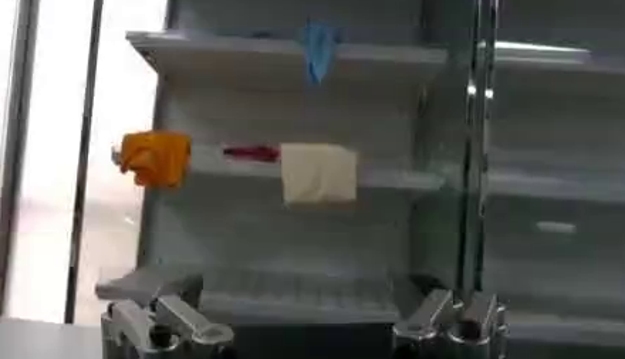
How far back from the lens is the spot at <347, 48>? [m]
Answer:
1.285 meters
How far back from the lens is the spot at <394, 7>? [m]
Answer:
1.653 meters
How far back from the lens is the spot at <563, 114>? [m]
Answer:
1.576 meters
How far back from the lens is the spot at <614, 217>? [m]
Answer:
1.574 meters
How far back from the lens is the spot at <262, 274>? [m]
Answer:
1.528 meters
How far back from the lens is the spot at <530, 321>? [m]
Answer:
1.273 meters
